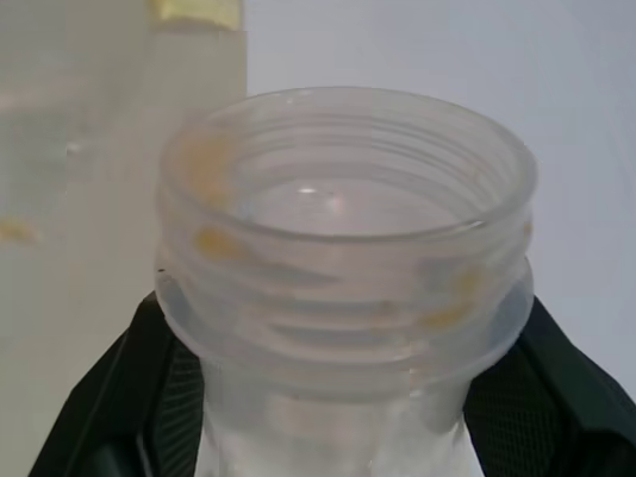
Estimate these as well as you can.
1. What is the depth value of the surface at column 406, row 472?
8.4cm
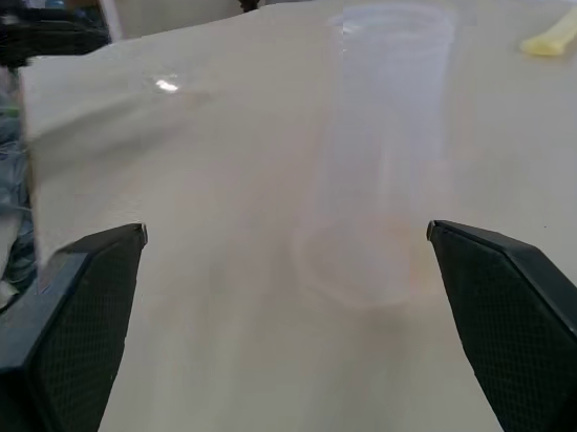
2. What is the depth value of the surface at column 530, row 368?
6.7cm
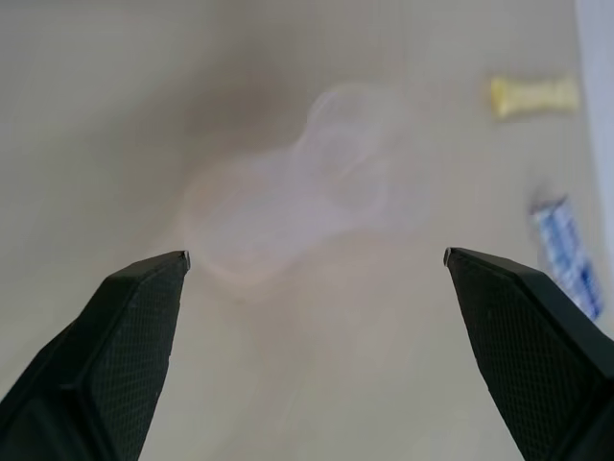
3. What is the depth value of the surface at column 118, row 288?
7.1cm
